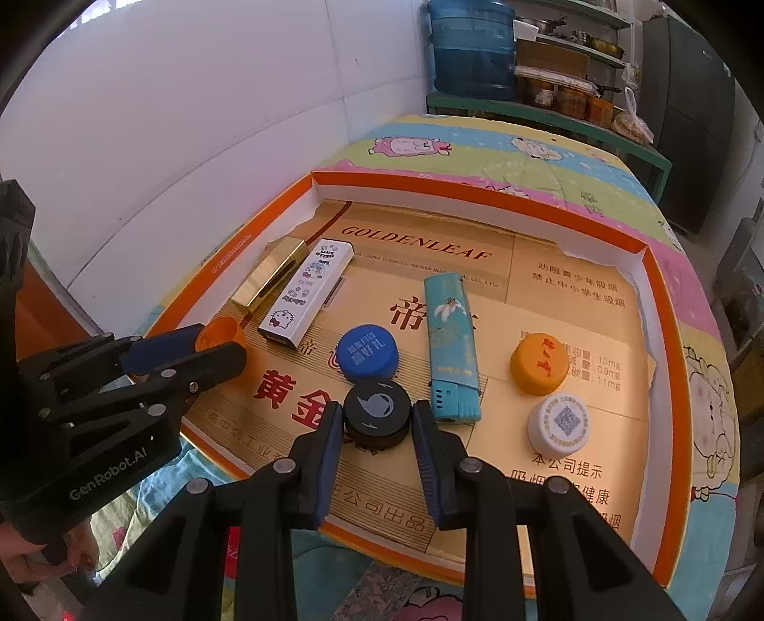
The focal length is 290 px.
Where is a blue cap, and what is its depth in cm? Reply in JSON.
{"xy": [366, 354], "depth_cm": 13.7}
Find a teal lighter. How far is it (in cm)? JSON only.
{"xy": [451, 354], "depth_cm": 13.3}
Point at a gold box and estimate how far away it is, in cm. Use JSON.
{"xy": [268, 282], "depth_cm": 17.0}
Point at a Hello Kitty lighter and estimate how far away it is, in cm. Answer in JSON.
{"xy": [308, 294], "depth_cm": 16.6}
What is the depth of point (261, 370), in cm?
15.5
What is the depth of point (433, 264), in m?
0.187
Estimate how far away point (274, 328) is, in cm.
15.5
